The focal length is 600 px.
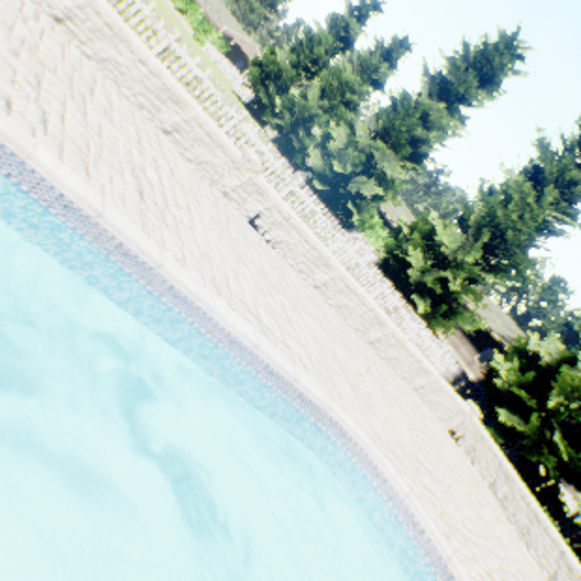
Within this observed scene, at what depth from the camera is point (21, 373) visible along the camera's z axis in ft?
21.5

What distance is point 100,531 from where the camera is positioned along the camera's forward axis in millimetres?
7031

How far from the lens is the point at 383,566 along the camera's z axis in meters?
8.87

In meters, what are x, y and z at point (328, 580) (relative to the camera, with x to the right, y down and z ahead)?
(0.54, 4.03, 9.06)

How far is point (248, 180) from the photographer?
11483 mm

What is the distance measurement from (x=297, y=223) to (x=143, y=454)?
6042 mm

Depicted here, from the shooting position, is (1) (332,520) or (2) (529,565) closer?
(1) (332,520)

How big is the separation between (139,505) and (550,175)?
769 inches

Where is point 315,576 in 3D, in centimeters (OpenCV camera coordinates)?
(36, 400, 912)

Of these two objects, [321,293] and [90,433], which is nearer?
[90,433]

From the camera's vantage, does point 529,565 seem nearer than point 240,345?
No

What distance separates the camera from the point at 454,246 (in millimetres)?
22456

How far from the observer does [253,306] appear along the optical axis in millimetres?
8256

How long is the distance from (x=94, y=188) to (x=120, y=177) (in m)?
1.01

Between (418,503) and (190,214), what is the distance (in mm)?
5190

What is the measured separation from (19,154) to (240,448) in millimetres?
4845

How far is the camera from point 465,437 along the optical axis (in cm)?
1776

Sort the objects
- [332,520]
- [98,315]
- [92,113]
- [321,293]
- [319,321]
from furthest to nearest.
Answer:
1. [321,293]
2. [319,321]
3. [332,520]
4. [92,113]
5. [98,315]

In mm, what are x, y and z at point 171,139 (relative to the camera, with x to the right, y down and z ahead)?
(-2147, -2753, 10546)

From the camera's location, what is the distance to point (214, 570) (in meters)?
8.45

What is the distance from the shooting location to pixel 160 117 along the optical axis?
10238 mm

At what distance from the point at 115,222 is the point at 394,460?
19.4ft

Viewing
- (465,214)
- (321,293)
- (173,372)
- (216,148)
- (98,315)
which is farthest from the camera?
(465,214)
